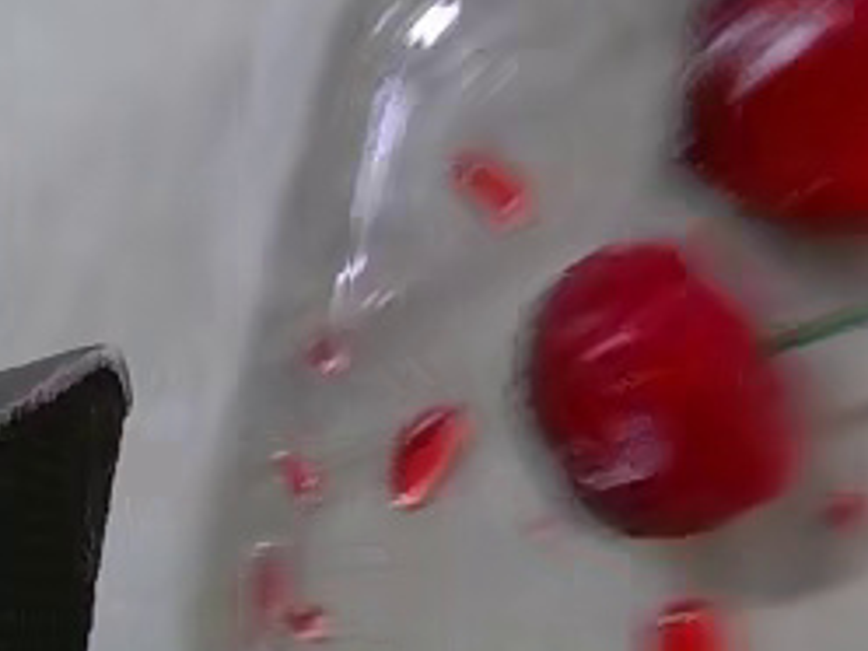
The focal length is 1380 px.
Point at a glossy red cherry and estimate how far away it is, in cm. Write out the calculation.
Location: (652, 386)
Edges: (586, 257), (719, 523)
Size in the image = √((719 - 586)² + (523 - 257)²) = 297 px
True size ≈ 3.2 cm
Depth = focal length · true size / size in the image = 1380 · 3.2 / 297 = 14.9 cm
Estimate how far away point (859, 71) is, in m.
0.14
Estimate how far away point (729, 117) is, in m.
0.15
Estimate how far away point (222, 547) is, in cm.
16.6
